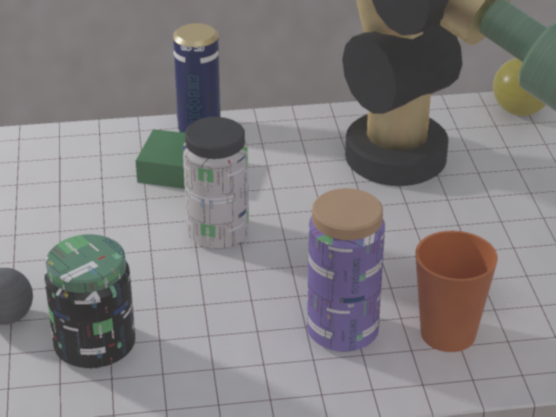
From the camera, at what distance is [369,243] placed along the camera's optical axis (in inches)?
46.24

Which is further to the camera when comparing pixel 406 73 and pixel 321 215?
pixel 406 73

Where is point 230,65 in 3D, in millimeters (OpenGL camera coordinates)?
(-72, 217, -1950)

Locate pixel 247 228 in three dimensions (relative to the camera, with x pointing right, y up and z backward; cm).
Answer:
(-3.3, -2.2, -138.9)

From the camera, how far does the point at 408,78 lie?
4.595ft

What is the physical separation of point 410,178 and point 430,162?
0.097 feet

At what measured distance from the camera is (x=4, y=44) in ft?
6.160

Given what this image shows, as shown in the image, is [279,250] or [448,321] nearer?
[448,321]

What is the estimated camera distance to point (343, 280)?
119.2cm

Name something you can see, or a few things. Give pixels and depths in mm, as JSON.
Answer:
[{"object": "can", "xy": [196, 74], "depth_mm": 1503}]

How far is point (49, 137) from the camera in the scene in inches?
61.55

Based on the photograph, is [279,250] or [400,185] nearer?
[279,250]

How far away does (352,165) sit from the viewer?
1.498 meters

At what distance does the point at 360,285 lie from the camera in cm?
119.9

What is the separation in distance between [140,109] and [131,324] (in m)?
0.789

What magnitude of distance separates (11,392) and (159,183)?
357mm

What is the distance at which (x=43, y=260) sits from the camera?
1.368 m

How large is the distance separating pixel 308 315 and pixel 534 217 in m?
0.327
